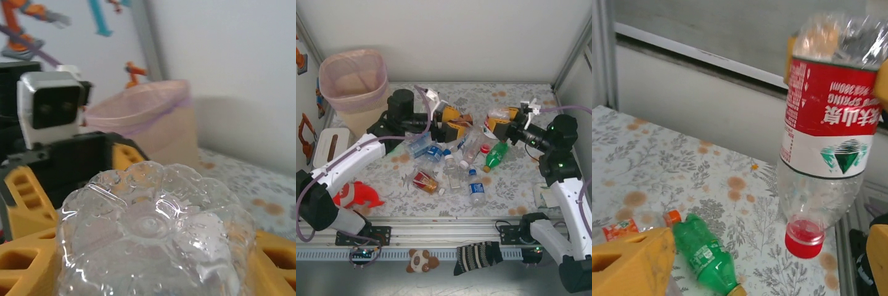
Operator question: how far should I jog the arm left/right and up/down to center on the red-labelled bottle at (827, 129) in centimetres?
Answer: Right by 3.2 centimeters and up by 2.3 centimeters.
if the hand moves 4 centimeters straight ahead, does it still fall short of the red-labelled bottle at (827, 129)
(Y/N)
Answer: Y.
